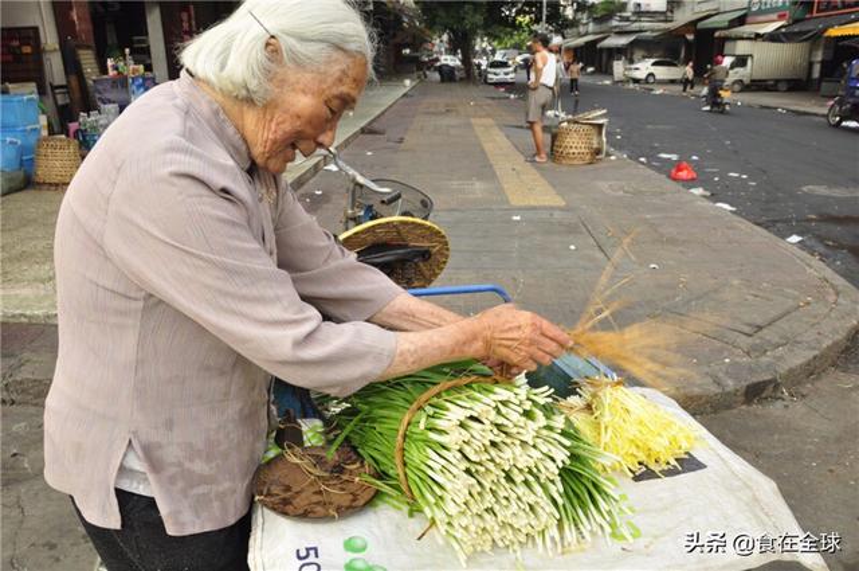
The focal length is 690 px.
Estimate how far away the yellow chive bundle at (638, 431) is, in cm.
174.4
